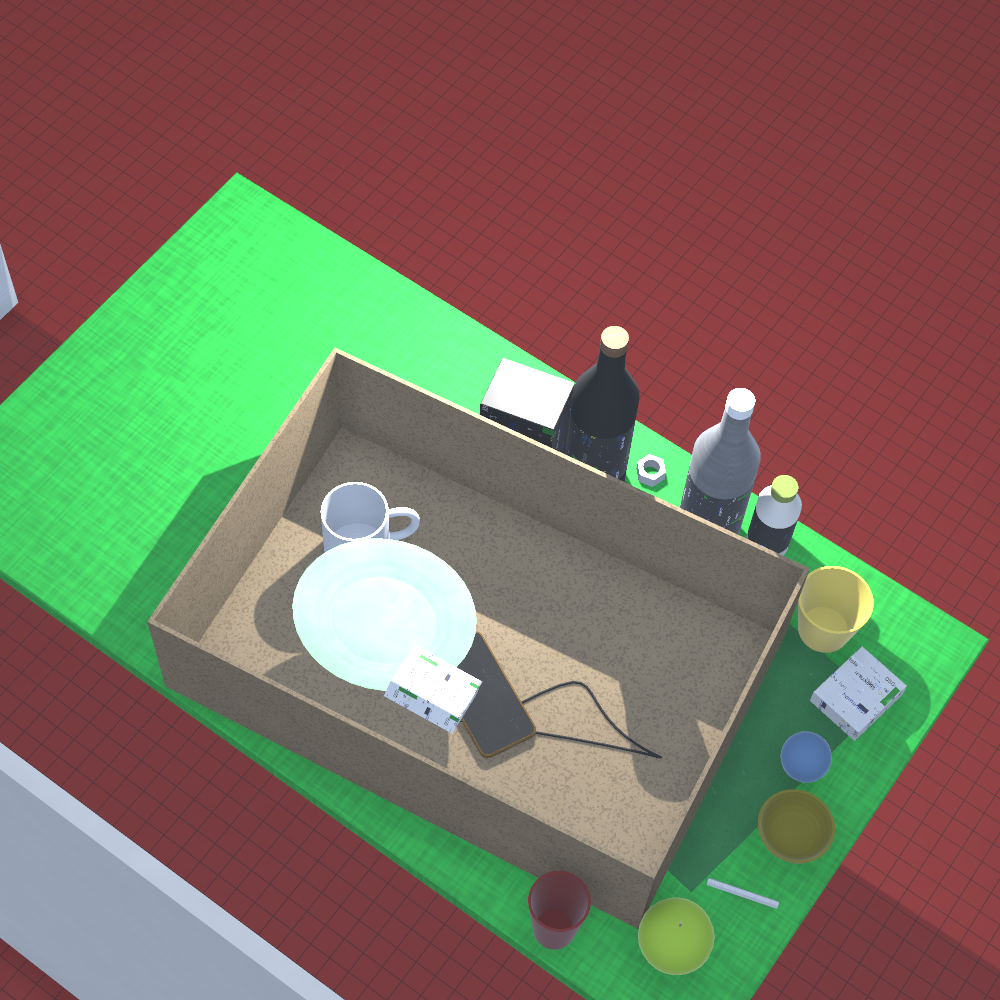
Report the depth value at the cup located at x=558, y=908. 2.15 meters
Report the depth value at the spot at x=313, y=720. 2.11 meters
Report the depth value at the phone located at x=493, y=704. 2.25 meters
Report the depth value at the spot at x=439, y=206. 3.51 meters
Report the depth value at the bottle located at x=604, y=409. 2.23 meters
Report the depth value at the spot at x=728, y=487. 2.21 meters
Estimate how far from the lens the box located at x=858, y=693 is. 2.26 meters
